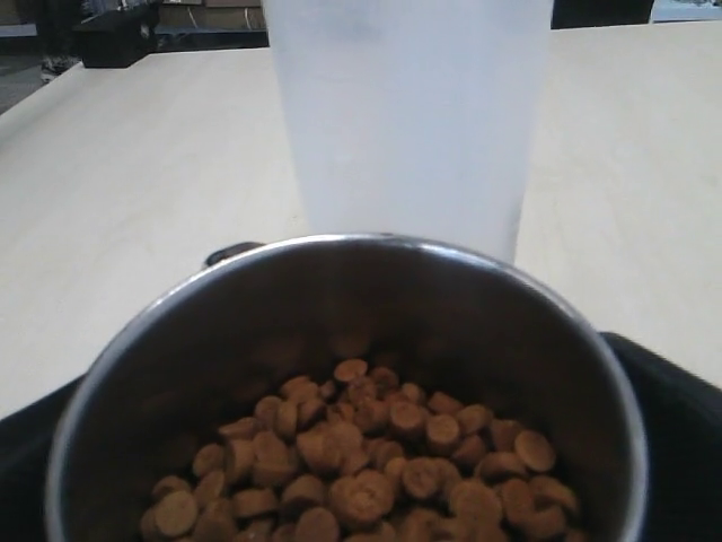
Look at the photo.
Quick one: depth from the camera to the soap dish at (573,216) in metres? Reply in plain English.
I can't tell, because I don't see any soap dish.

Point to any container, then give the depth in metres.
(406,124), 0.136 metres

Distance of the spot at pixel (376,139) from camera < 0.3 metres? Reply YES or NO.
YES

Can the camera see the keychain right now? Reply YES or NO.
NO

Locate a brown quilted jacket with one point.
This image doesn't seem to have a brown quilted jacket in it.

